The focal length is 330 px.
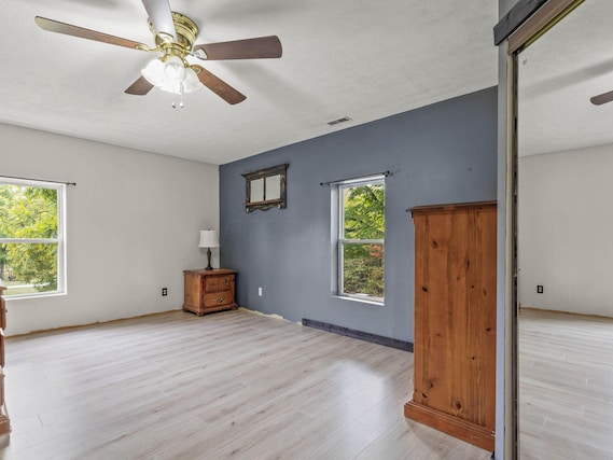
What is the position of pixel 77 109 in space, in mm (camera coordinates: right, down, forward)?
(-2289, -1202, 3242)

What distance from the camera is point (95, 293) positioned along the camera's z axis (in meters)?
4.31

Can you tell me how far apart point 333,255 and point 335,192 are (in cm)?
79

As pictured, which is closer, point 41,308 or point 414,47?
point 414,47

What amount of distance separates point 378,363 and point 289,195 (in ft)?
8.04

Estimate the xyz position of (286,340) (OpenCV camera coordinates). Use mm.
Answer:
(-232, 1237, 3722)

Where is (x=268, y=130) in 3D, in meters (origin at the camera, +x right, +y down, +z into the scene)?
(-0.46, -1.19, 4.01)

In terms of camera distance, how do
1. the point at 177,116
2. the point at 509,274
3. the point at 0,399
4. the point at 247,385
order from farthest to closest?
the point at 177,116 → the point at 247,385 → the point at 0,399 → the point at 509,274

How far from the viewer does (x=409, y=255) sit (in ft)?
11.2

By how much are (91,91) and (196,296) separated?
3.02m

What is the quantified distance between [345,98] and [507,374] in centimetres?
250

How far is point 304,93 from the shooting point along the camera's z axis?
9.81 ft

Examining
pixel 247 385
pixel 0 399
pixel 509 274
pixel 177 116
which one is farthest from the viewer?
pixel 177 116

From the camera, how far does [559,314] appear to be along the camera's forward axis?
5.68 ft

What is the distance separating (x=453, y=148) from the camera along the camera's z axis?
315cm

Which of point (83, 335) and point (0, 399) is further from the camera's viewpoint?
point (83, 335)

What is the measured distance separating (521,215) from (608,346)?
715 millimetres

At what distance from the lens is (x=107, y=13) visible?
6.15ft

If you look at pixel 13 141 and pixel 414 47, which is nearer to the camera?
pixel 414 47

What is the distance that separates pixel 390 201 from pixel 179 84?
7.67 ft

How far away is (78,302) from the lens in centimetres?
416

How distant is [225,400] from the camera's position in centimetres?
237

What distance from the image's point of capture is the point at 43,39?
2094mm
